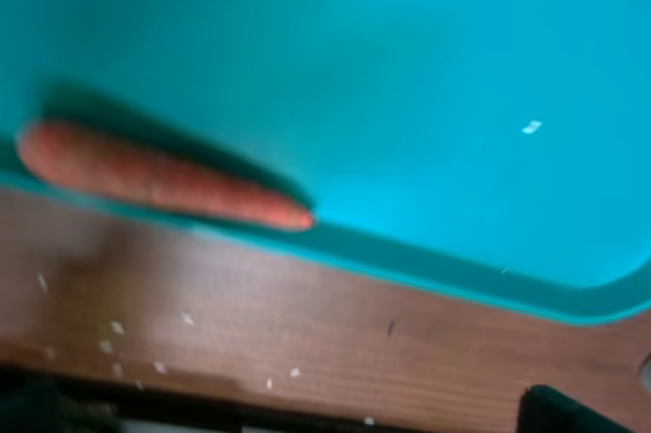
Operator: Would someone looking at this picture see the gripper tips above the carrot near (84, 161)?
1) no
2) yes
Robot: 1)
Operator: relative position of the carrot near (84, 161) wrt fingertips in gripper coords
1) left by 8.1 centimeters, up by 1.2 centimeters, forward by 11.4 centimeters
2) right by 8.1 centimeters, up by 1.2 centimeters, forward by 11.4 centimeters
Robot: 1)
